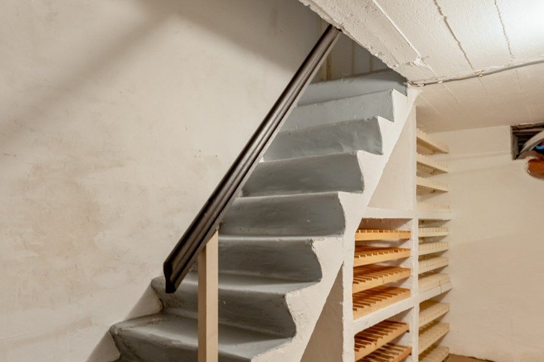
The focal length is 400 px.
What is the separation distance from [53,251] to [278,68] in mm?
1980

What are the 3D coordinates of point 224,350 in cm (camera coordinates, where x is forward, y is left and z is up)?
(140, 18, -63)

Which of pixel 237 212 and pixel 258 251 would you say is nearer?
pixel 258 251

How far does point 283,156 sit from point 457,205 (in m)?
2.17

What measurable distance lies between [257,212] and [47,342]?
117cm

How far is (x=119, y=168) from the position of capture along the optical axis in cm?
188

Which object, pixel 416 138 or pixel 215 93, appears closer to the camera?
pixel 215 93

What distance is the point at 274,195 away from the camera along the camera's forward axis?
2267 mm

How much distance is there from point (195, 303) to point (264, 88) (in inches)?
61.6

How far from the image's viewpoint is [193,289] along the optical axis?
1890 millimetres

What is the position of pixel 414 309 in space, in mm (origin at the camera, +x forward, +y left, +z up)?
(2860, -1026, -945)

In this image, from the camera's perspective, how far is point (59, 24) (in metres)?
1.72

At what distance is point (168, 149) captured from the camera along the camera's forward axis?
2108mm

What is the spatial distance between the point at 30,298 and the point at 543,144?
12.4 feet

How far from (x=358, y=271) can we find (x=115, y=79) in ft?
6.43

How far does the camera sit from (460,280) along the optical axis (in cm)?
386

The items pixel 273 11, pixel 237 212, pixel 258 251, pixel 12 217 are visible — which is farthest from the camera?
pixel 273 11

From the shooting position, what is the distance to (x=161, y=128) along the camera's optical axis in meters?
2.08

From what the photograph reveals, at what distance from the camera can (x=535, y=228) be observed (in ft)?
11.7

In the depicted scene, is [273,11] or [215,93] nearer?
[215,93]

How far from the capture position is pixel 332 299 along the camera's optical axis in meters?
2.05

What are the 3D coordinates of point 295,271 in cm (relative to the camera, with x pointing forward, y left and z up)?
(179, -10, -42)

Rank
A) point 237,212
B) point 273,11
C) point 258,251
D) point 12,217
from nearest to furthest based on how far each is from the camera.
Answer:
1. point 12,217
2. point 258,251
3. point 237,212
4. point 273,11
